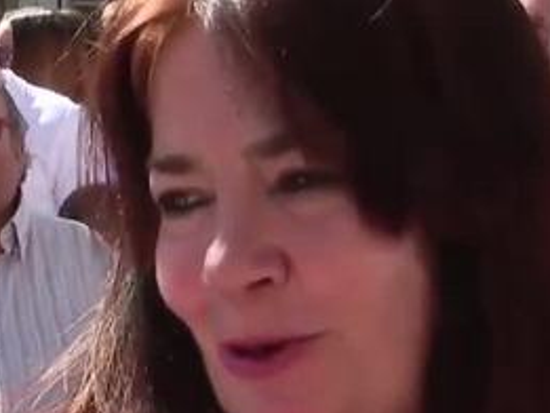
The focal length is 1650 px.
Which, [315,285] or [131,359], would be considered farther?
[131,359]

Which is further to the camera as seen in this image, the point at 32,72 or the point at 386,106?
the point at 32,72

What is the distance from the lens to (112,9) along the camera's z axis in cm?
164

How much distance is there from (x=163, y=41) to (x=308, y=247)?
26 centimetres

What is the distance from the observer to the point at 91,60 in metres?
1.69

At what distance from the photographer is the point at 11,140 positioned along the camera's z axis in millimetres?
3954

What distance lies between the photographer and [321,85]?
4.85 ft

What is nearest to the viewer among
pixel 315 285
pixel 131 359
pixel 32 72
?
pixel 315 285

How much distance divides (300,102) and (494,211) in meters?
0.23

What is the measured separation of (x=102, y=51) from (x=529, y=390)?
537 mm

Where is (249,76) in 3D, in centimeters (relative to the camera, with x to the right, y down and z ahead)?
(-2, -11, 147)

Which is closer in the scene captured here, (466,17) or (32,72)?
(466,17)

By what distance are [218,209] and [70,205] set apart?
288 centimetres

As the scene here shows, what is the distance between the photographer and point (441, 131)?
5.03 ft

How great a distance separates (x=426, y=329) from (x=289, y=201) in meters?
0.22

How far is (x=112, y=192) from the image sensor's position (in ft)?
5.62

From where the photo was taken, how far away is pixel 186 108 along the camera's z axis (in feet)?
4.97

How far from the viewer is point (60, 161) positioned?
5.18 m

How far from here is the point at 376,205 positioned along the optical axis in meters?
1.50

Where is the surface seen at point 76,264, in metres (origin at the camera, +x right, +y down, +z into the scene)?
(-0.46, 0.13, 3.82)

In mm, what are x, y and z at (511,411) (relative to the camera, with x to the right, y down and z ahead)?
(228, 198, 1587)

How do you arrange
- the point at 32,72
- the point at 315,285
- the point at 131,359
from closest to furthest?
the point at 315,285 < the point at 131,359 < the point at 32,72

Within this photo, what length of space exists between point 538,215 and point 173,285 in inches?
14.3
